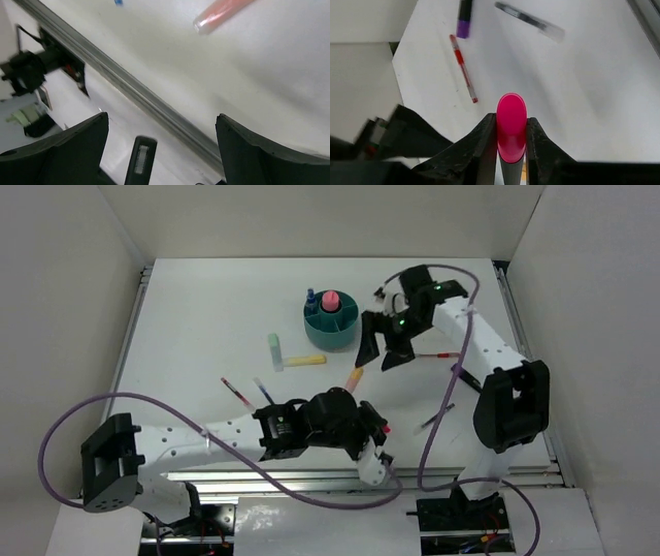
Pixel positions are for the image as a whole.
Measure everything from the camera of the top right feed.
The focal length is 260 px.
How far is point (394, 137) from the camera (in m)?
0.270
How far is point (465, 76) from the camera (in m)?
0.500
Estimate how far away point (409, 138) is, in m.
0.274
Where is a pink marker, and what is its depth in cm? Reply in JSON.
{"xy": [511, 124], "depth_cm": 12.8}
